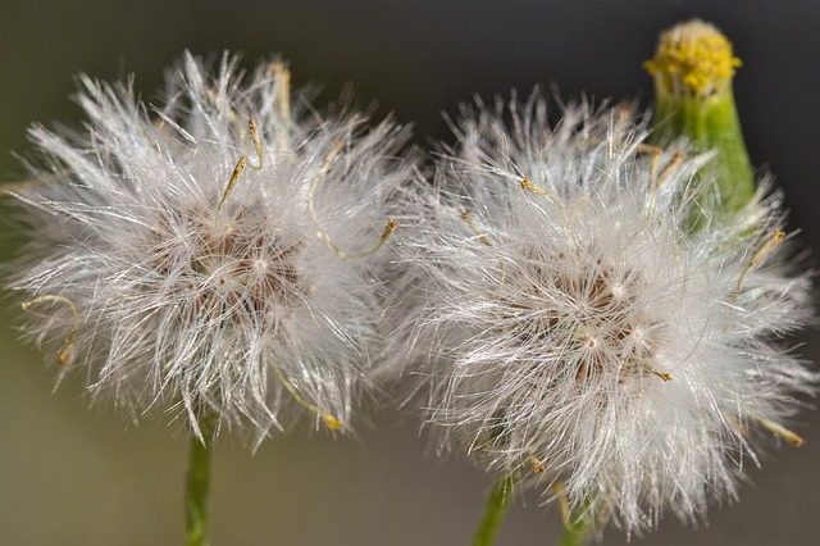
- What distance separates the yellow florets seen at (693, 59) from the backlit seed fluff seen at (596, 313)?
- 0.014 meters.
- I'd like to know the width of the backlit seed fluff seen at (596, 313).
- 0.019 meters.
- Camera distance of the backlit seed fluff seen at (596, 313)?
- 0.074 meters.
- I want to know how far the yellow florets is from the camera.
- 0.080 meters.
